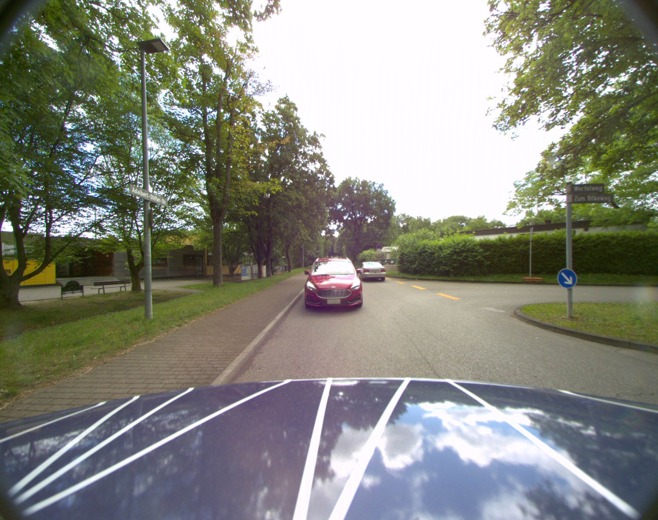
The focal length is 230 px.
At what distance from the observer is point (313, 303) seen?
6.77 meters

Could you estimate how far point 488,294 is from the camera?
1014cm

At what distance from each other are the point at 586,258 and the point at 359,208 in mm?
38024

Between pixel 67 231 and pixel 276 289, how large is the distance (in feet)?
39.1

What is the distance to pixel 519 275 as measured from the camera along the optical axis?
14.0m

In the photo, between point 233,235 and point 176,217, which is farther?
point 233,235

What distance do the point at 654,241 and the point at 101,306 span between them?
92.8 ft

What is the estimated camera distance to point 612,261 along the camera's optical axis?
1216 cm

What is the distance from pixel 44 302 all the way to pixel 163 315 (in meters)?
13.6

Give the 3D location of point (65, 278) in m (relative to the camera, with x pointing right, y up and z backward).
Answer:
(-23.25, -1.41, -20.32)

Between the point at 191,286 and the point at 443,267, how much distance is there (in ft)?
69.5

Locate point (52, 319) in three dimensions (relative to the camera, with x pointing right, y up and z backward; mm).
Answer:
(-11323, -2330, -9419)

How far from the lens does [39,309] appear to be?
10.9 m

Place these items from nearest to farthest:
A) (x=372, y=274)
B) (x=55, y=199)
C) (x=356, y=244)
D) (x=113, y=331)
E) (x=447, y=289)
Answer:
(x=113, y=331) < (x=55, y=199) < (x=447, y=289) < (x=372, y=274) < (x=356, y=244)

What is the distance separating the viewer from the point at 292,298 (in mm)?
9631

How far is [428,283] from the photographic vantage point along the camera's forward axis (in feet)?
48.4

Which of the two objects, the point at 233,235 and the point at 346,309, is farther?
the point at 233,235

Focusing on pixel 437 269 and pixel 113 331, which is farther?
pixel 437 269

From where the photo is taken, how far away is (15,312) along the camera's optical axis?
986 cm

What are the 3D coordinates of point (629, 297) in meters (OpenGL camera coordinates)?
(11.04, -1.29, -8.51)

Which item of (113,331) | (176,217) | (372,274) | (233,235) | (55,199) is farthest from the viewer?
(233,235)

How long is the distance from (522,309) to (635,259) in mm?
10883

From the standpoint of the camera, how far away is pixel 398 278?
60.5 feet
